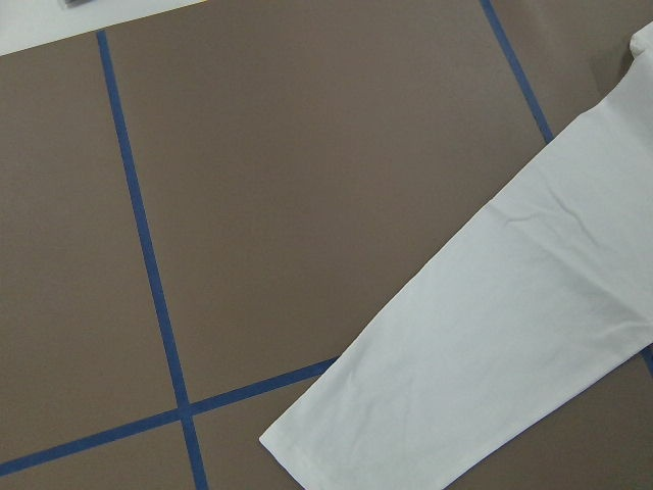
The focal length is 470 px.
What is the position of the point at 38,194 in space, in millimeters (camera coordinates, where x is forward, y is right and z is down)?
(451, -275, -51)

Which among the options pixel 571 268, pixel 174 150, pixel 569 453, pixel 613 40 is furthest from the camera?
pixel 613 40

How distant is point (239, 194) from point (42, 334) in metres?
0.214

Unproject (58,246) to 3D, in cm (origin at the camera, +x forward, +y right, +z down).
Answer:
(43.8, -24.8, -0.1)

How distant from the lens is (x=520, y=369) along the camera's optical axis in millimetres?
412

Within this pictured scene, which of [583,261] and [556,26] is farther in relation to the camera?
[556,26]

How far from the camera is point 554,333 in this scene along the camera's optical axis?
419 millimetres

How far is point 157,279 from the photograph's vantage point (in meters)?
0.431

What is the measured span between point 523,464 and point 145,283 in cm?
36.2

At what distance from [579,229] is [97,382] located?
454 millimetres

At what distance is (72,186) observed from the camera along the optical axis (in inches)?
17.82

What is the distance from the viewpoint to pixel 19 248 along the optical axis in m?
0.438

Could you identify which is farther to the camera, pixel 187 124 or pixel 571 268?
pixel 187 124

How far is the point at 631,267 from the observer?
0.433 m

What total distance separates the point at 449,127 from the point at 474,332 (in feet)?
0.657

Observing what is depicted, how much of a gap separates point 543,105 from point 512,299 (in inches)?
7.92

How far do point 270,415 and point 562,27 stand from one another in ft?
1.596

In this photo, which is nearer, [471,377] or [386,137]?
[471,377]

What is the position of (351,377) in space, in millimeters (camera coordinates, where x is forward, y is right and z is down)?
(409, 21, 112)

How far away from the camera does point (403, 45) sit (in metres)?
0.491

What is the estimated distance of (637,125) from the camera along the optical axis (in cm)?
46.6

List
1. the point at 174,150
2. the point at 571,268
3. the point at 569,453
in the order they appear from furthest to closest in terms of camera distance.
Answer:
1. the point at 174,150
2. the point at 571,268
3. the point at 569,453

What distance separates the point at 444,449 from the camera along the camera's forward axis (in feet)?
1.299
